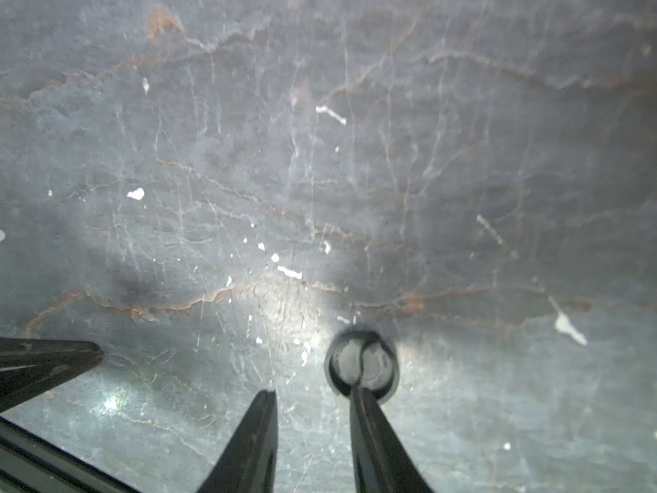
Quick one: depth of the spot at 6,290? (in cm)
about 18 cm
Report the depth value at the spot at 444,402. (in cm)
about 14 cm
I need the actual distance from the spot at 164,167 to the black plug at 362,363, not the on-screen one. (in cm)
about 14 cm
